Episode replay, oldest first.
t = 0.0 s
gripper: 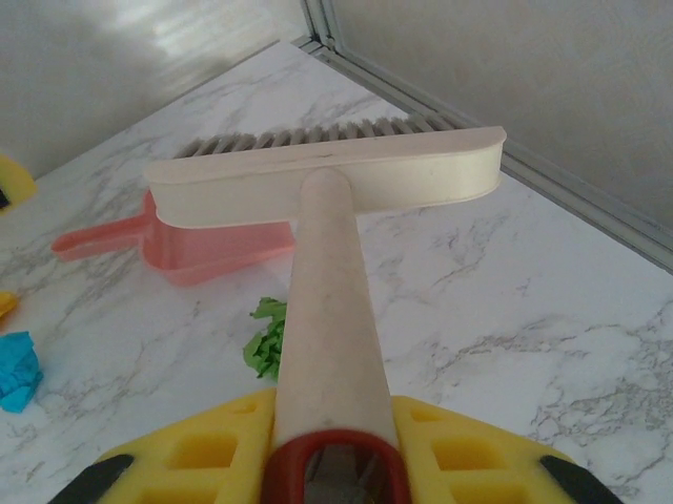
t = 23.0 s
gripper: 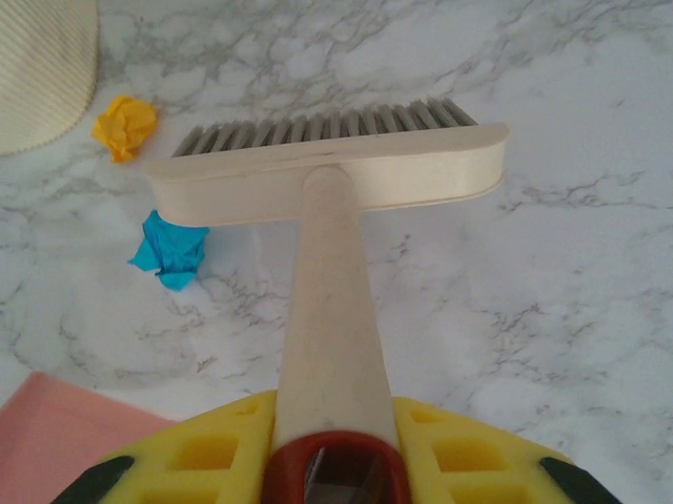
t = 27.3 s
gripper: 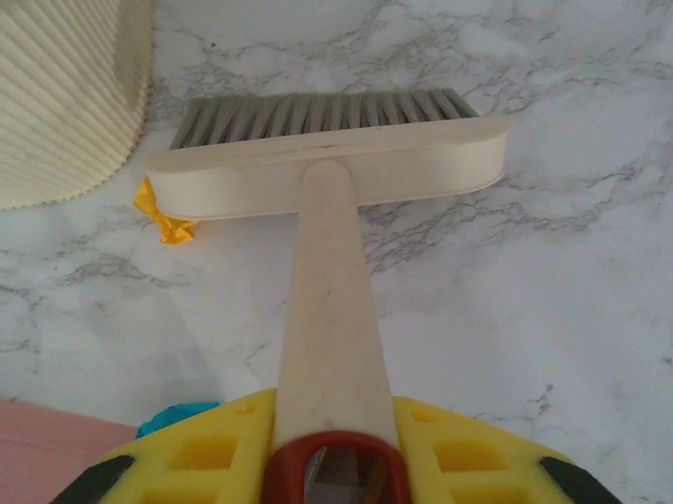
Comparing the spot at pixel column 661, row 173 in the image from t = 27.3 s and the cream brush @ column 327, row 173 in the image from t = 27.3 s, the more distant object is the spot at pixel column 661, row 173 in the image from t = 27.3 s.
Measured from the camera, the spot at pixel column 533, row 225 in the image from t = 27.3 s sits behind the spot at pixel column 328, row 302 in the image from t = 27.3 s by 13.3 cm.
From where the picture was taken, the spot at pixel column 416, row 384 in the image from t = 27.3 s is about 21.2 cm away.
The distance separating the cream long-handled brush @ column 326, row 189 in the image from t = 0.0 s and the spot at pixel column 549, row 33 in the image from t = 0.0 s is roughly 27.6 cm.
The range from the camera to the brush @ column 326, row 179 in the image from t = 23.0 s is 15.1 cm.
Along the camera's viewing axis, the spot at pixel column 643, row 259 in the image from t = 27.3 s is 22.7 cm out.
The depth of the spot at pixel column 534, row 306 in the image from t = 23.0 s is 26.2 cm.
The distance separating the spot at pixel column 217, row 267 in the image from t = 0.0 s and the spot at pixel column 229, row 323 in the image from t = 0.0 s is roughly 5.0 cm.
